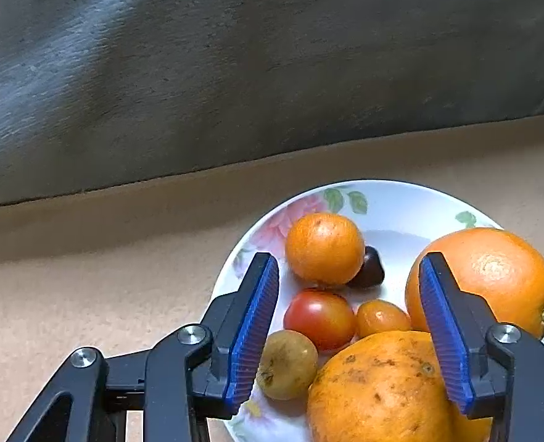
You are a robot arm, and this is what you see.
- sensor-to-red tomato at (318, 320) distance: 16cm
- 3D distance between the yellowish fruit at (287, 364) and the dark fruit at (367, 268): 7cm
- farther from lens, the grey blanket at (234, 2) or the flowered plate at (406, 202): the flowered plate
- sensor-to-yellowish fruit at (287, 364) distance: 14cm
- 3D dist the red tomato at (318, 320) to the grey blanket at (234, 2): 14cm
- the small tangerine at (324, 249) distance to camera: 17cm
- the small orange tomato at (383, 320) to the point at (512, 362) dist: 10cm
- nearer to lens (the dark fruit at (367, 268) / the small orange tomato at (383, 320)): the small orange tomato
